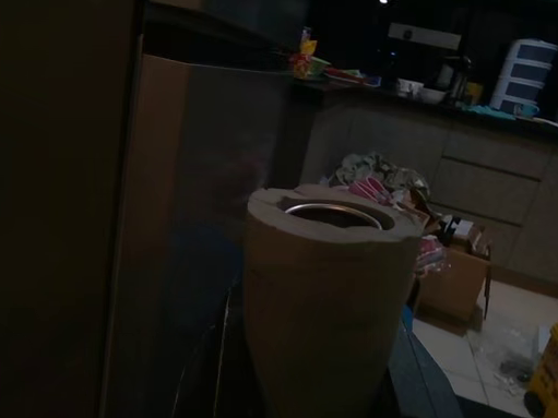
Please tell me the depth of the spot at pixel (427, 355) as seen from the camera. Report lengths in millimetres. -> Around 75 millimetres
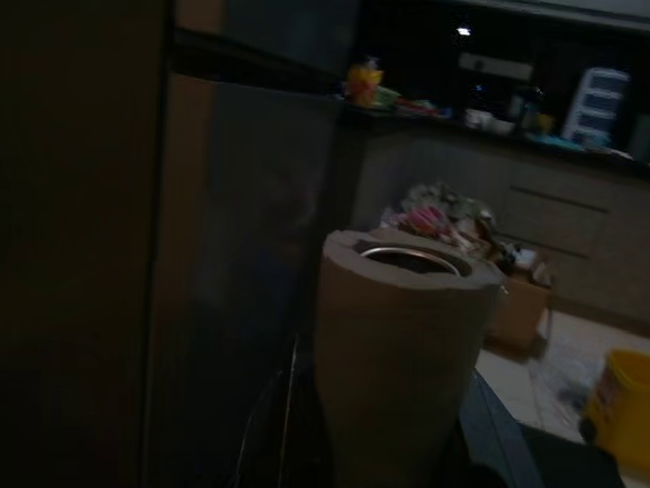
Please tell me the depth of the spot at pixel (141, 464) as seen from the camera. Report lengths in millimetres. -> Around 567 millimetres
